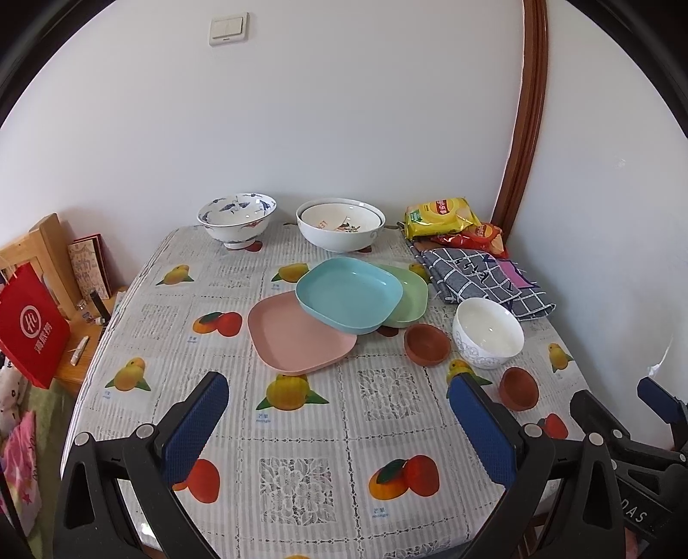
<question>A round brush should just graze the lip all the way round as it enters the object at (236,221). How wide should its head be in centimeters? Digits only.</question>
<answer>16.6</answer>
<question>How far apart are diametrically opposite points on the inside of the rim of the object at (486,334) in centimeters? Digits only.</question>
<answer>11.5</answer>
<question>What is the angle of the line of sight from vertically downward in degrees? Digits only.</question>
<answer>52</answer>
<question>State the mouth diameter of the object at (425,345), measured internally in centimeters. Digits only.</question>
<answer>6.1</answer>
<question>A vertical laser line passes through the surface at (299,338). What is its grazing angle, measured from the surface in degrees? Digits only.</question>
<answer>84</answer>
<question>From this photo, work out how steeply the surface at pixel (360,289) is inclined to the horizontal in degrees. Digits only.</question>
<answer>9</answer>
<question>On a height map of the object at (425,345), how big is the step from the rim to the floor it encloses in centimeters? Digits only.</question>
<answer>1.8</answer>
